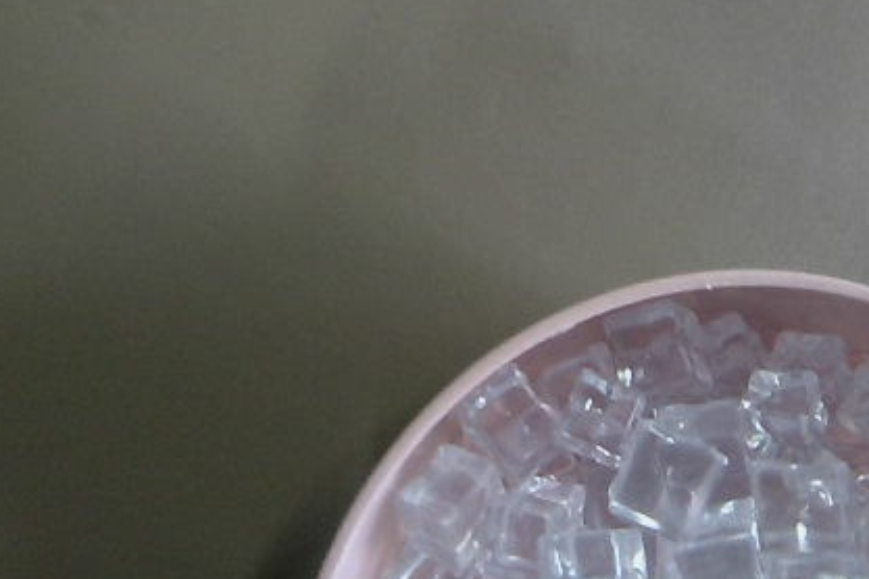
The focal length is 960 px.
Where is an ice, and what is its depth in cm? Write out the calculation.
Pixel: (594, 569)
Edges: (540, 574), (649, 574)
Apparent size = 649 - 540 = 109 px
True size: about 2.8 cm
Depth = focal length * true size / apparent size = 960 * 2.8 / 109 = 24.7 cm
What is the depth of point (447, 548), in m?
0.26
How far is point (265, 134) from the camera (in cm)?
30.5
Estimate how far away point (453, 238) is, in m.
0.31
